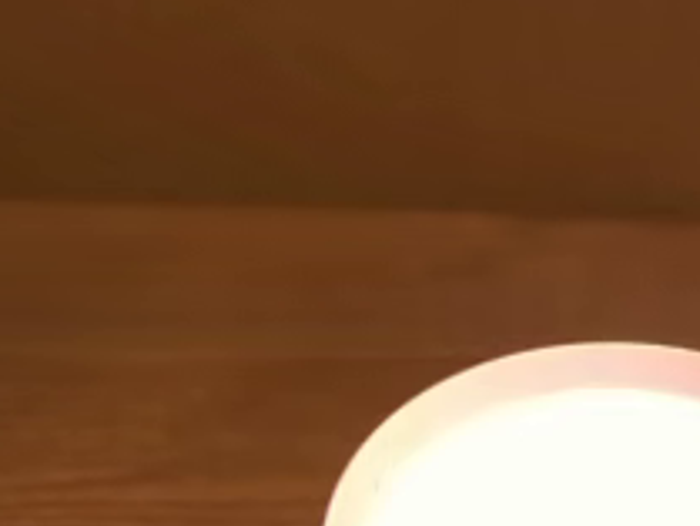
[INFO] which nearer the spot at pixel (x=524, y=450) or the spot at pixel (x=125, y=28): The spot at pixel (x=524, y=450).
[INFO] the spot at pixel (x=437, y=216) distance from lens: 61 cm.
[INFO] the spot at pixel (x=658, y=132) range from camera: 59 cm.
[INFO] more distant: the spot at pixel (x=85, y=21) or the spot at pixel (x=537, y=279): The spot at pixel (x=85, y=21).
